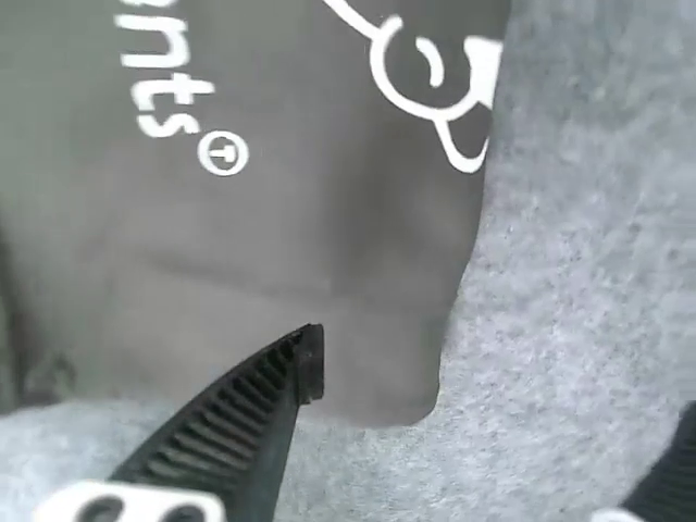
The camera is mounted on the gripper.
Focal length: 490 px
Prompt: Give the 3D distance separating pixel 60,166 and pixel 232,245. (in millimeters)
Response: 55 millimeters

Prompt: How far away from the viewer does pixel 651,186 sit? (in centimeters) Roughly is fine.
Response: 16 centimeters

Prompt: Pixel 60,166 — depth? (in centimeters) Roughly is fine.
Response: 15 centimeters

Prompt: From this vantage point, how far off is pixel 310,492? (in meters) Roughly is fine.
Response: 0.23 meters

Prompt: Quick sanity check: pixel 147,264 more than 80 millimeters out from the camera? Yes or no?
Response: yes

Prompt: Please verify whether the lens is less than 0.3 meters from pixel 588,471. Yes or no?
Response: yes

